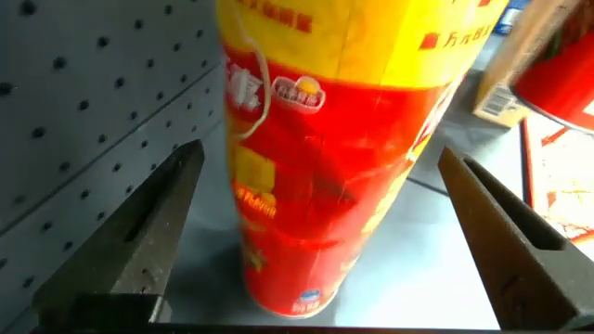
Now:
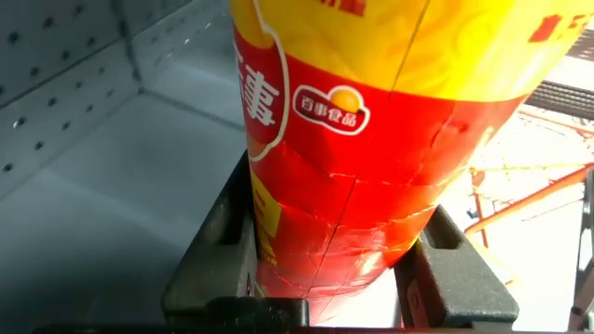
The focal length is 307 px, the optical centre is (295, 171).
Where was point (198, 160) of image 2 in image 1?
hidden
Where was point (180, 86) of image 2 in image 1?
hidden
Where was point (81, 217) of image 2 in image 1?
[200, 243]
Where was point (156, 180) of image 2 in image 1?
hidden
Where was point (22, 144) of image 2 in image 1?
[146, 167]
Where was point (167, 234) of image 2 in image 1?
hidden
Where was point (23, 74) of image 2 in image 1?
[156, 100]
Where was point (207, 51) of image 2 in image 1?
hidden
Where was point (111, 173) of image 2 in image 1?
[223, 197]
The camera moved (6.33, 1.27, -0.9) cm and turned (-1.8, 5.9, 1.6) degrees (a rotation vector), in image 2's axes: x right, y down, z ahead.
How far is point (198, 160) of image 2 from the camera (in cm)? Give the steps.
Same point in image 1: hidden, so can't triangulate
Depth ≈ 25.7 cm
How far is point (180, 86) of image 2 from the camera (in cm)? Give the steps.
Same point in image 1: hidden, so can't triangulate
Depth ≈ 30.9 cm
